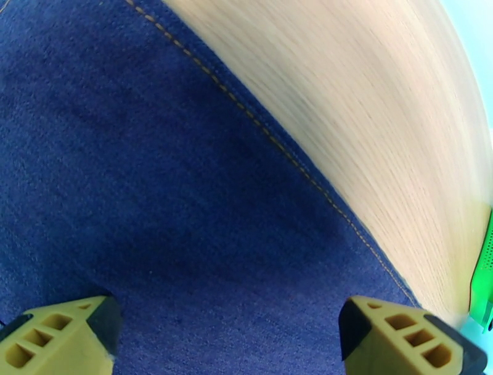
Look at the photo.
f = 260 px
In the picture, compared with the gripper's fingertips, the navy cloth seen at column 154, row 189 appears higher.
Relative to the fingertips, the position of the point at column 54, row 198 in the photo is higher.
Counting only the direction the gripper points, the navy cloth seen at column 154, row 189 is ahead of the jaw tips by 2.5 cm.
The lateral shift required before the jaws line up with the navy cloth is 3.1 cm to the left.
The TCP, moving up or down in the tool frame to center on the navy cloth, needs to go 4.2 cm up.
